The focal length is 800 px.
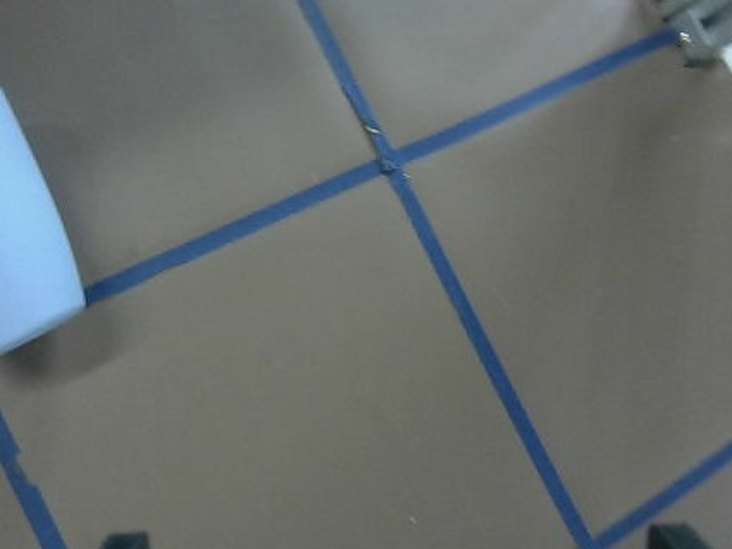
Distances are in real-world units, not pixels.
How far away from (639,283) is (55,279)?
1.073ft

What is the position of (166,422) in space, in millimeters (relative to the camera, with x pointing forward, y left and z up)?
(391, 98, -73)

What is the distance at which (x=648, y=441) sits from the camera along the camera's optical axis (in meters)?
0.466

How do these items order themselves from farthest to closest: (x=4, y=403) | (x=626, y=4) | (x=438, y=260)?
(x=626, y=4) > (x=438, y=260) > (x=4, y=403)

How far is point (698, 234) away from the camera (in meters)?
0.498

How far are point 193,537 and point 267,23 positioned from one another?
27.4 cm

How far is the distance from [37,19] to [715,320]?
1.383 feet

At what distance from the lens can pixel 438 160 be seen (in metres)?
0.455

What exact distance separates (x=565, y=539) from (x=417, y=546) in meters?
0.085

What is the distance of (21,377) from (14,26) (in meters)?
0.179

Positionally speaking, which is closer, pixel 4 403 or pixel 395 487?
pixel 4 403

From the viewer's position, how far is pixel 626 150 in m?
0.492

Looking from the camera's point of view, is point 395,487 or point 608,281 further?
point 608,281

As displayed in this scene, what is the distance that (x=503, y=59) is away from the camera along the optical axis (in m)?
0.478

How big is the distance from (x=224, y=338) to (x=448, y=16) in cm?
23.1

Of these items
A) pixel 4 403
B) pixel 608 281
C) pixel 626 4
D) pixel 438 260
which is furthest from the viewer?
pixel 626 4

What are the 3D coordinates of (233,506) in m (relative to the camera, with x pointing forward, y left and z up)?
(0.394, 0.065, -0.115)

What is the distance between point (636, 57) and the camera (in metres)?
0.505

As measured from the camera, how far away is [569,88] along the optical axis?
1.600ft

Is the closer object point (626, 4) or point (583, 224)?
point (583, 224)

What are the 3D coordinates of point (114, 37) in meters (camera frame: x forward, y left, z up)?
(0.413, 0.132, 0.125)

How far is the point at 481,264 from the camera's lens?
0.453 meters

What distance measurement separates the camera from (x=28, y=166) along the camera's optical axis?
342mm
